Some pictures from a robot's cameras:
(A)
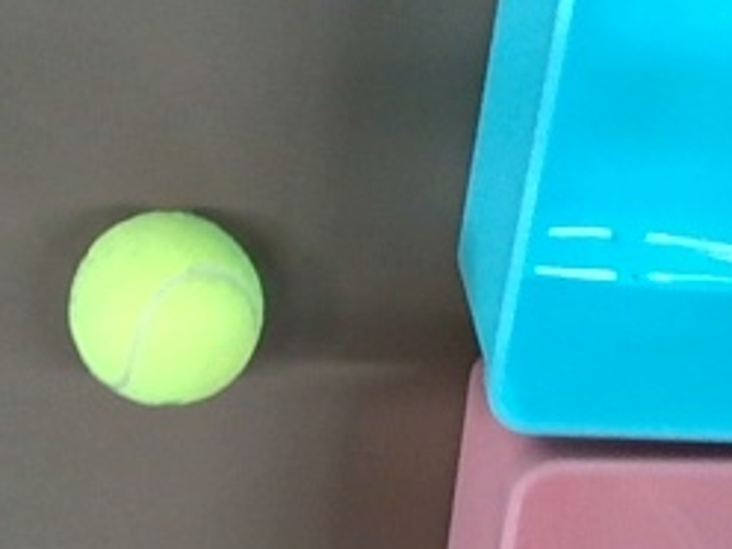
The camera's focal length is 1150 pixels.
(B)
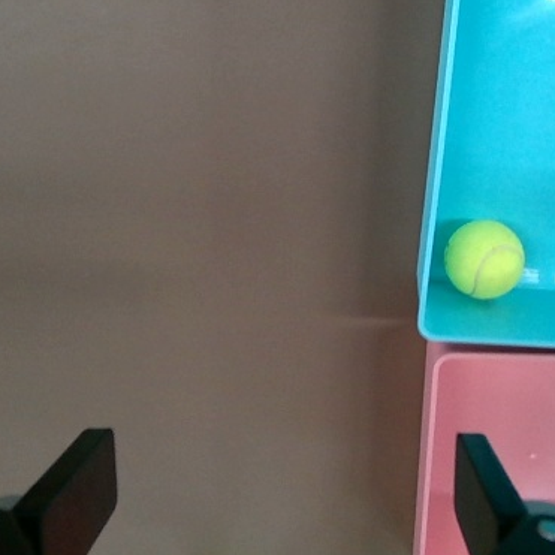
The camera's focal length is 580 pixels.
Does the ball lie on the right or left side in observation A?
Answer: Left.
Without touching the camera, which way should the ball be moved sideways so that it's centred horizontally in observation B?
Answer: Left.
